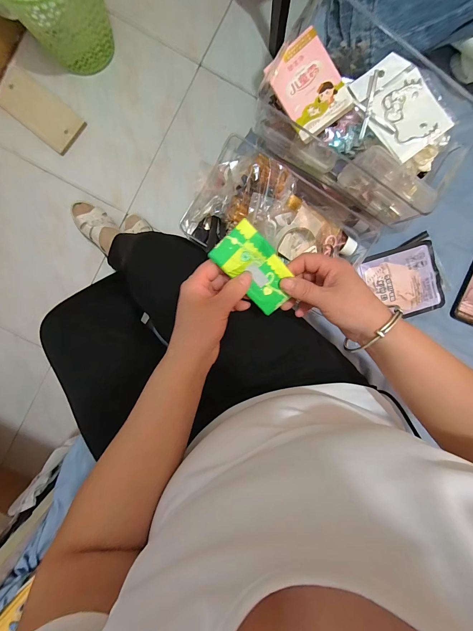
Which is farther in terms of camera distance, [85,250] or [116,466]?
[85,250]

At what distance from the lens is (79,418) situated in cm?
42.3

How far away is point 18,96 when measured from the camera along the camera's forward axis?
0.854m

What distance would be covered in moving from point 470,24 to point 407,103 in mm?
214

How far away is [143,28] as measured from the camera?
863 millimetres

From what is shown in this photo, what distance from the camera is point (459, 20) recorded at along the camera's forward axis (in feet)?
1.296

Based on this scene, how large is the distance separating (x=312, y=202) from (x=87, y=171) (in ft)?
2.576

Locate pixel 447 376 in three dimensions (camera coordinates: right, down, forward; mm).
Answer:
(198, 57, 266)

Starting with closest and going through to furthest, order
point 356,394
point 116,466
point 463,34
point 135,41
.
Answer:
point 116,466
point 356,394
point 463,34
point 135,41

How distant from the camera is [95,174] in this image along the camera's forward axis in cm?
89.5

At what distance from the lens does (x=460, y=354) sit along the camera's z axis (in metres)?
0.516

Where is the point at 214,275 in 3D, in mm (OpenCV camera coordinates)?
(-25, -44, 316)

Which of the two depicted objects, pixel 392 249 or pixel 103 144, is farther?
pixel 103 144

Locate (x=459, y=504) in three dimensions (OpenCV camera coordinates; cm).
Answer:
(10.9, 9.2, 13.8)

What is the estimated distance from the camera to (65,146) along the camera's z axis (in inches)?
34.61

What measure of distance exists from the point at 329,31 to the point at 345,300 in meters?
0.464

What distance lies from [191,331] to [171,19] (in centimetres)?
110.6

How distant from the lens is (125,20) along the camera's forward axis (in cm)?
85.8

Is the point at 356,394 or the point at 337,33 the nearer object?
the point at 356,394

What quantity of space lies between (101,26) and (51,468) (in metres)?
1.104

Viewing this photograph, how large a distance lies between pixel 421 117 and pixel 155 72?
87.9cm

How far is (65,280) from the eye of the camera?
0.901 metres

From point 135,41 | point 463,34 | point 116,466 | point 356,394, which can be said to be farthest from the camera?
point 135,41
